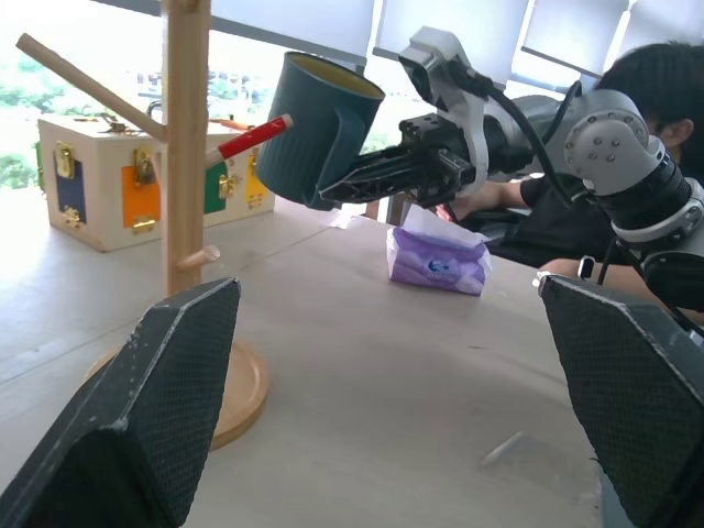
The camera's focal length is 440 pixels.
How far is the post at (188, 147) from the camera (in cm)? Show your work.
Real size ≈ 1.8 cm
Endpoints: (166, 147), (205, 148)
Size in pixels = √((205 − 166)² + (148 − 147)²) = 39 px
Depth = focal length × real size / size in pixels = 440 × 1.8 / 39 = 20.3 cm
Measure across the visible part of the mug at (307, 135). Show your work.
Real size ≈ 10.4 cm
Endpoints: (280, 196), (339, 66)
Size in pixels = √((339 − 280)² + (196 − 66)²) = 143 px
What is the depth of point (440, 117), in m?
0.306
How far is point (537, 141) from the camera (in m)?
0.295
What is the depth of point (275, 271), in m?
0.506
